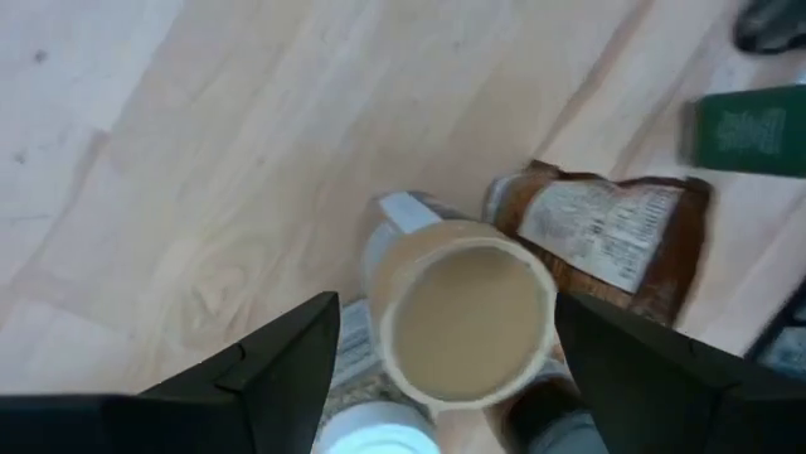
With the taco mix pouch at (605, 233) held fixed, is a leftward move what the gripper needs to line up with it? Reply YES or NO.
NO
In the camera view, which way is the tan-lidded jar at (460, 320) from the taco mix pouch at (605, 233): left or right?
left
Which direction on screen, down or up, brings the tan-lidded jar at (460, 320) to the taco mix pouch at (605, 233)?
up
